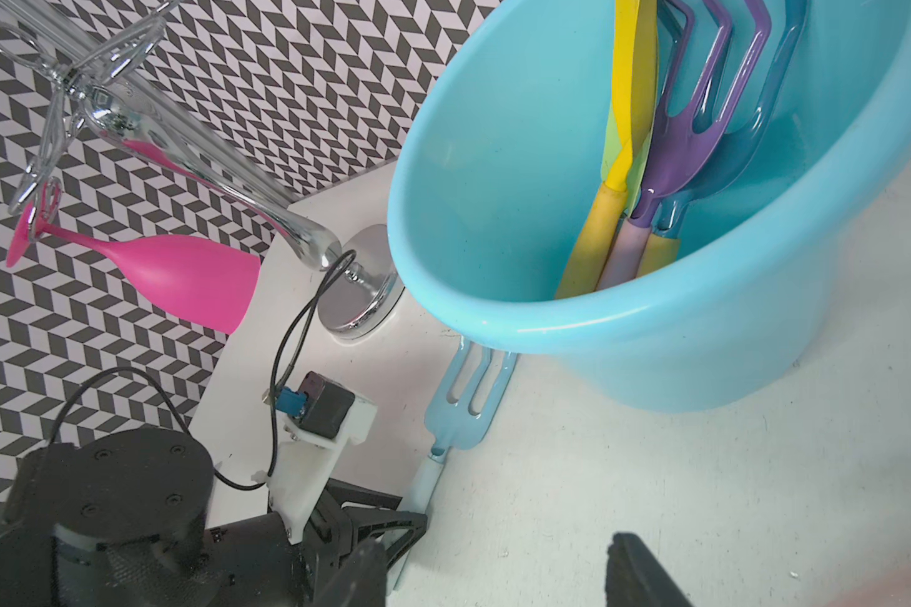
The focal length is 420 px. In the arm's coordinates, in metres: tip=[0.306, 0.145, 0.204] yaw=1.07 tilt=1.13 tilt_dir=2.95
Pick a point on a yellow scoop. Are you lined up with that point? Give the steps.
Yellow scoop: at (637, 45)
Where the gripper would land, going straight down: (669, 583)
Error right in the image ≈ 0.064 m (measured in the arm's xy plane; from this camera angle, the point appears left of the landing spot)
Error up in the image ≈ 0.210 m
Image right, in the arm's axes = (cos(yaw), sin(yaw)) = (cos(1.07), sin(1.07)) = (0.480, 0.877)
Image up, in the arm's axes = (-sin(yaw), cos(yaw)) = (-0.877, 0.480)
Move = error right · image right + error up · image up = 0.064 · (0.480, 0.877) + 0.210 · (-0.877, 0.480) = (-0.153, 0.157) m
Target = tip + move = (0.306, 0.145) + (-0.153, 0.157) = (0.153, 0.302) m
Length of the move = √((-0.153)² + 0.157²) = 0.219 m
Lined up (within 0.02 m)? 0.219 ≥ 0.02, so no
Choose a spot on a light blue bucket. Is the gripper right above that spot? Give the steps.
Light blue bucket: at (524, 105)
Where the gripper would land, going straight down: (669, 583)
Error right in the image ≈ -0.003 m
Error up in the image ≈ 0.238 m
Image right, in the arm's axes = (cos(yaw), sin(yaw)) = (cos(1.07), sin(1.07)) = (0.480, 0.877)
Image up, in the arm's axes = (-sin(yaw), cos(yaw)) = (-0.877, 0.480)
Move = error right · image right + error up · image up = -0.003 · (0.480, 0.877) + 0.238 · (-0.877, 0.480) = (-0.210, 0.112) m
Target = tip + move = (0.306, 0.145) + (-0.210, 0.112) = (0.096, 0.257) m
Length of the move = √((-0.210)² + 0.112²) = 0.238 m
Lined up (within 0.02 m)? 0.238 ≥ 0.02, so no
